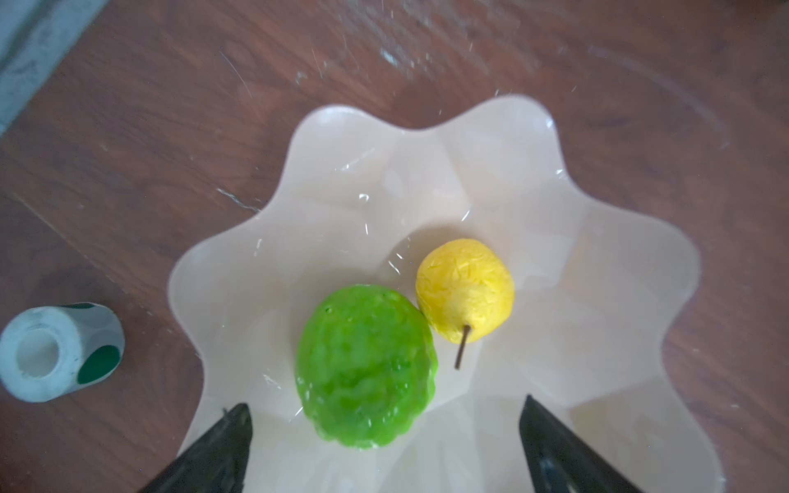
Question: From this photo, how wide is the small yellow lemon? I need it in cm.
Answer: 4.7cm

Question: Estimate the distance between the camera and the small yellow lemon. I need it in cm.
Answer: 13.6cm

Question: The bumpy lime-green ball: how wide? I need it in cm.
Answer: 6.9cm

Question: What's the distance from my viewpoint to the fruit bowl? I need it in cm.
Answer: 13.6cm

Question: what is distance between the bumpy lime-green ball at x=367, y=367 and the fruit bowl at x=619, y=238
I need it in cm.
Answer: 13.5cm

